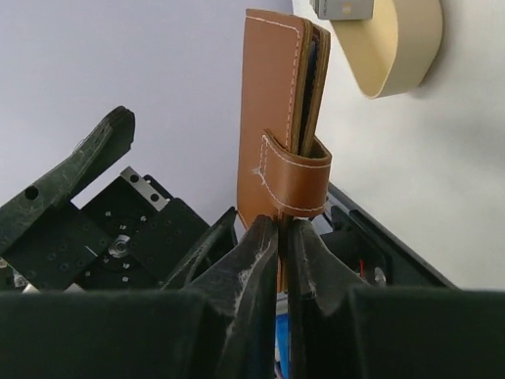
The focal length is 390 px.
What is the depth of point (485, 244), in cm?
29.3
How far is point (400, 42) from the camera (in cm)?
28.0
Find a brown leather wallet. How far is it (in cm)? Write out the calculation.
Position in the image: (284, 170)
Edges: (281, 224), (291, 15)
Apparent size = sqrt((291 - 281)**2 + (224 - 15)**2) = 209 px
Physical size ~ 6.8 cm
Distance from the camera = focal length * physical size / apparent size = 390 * 6.8 / 209 = 12.7 cm
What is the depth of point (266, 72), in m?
0.145
